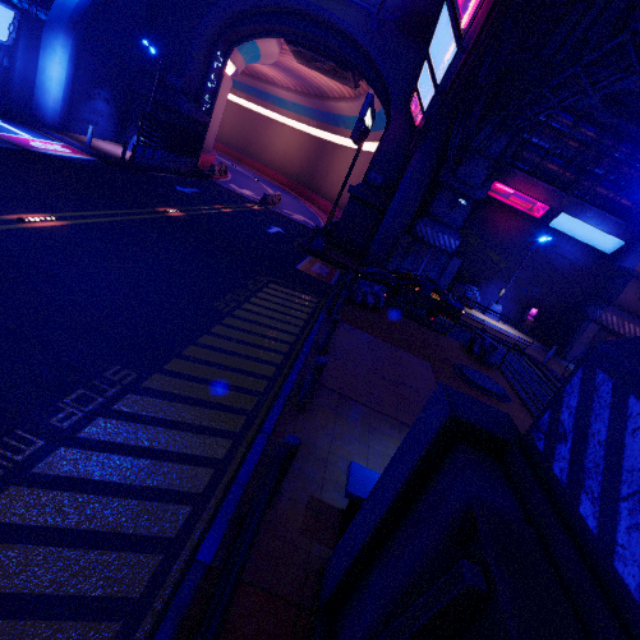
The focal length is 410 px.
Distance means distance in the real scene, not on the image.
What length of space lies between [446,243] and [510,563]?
25.2 m

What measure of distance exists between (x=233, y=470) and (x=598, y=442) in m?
4.60

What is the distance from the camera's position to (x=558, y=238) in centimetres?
2765

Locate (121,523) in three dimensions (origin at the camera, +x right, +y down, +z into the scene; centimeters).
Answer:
(-217, 223, 433)

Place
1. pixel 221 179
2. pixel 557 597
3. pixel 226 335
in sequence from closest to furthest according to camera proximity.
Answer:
pixel 557 597, pixel 226 335, pixel 221 179

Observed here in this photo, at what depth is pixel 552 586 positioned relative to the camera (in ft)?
6.68

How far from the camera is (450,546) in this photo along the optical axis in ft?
7.99

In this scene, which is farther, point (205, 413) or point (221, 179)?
point (221, 179)

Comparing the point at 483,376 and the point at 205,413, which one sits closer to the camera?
the point at 205,413

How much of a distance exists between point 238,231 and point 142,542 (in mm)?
17409

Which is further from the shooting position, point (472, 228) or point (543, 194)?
point (472, 228)

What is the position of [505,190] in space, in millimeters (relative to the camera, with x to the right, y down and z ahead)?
(11808, -8133, 26704)

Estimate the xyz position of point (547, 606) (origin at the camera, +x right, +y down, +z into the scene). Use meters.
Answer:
(1.10, 1.39, 1.90)

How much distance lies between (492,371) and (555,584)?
14987 millimetres

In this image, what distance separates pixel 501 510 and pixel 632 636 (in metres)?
0.86

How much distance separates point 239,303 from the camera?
11708 mm

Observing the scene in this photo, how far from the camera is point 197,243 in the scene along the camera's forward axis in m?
15.4

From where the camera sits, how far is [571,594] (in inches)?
80.2

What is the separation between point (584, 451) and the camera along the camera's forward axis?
8.44ft

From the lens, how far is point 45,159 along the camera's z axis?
56.2 feet

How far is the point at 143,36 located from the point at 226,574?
32364 millimetres

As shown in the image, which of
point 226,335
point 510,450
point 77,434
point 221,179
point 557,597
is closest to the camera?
point 557,597

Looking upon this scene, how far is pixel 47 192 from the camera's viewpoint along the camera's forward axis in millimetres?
13458
